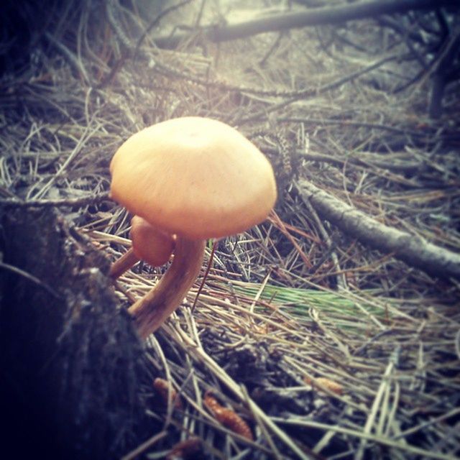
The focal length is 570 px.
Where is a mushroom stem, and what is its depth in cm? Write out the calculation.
Pixel: (169, 287)
Endpoints: (139, 333), (201, 240)
Size in the image = √((201 − 139)² + (333 − 240)²) = 112 px
Actual size ≈ 4.3 cm
Distance from the camera = focal length × actual size ÷ size in the image = 570 × 4.3 ÷ 112 = 21.9 cm
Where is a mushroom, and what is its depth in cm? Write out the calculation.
Pixel: (190, 196)
Endpoints: (146, 336), (213, 121)
Size in the image = √((213 − 146)² + (336 − 121)²) = 225 px
Actual size ≈ 7.6 cm
Distance from the camera = focal length × actual size ÷ size in the image = 570 × 7.6 ÷ 225 = 19.3 cm
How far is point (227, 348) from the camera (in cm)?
22.7
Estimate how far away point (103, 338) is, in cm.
18.7
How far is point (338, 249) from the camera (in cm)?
29.0
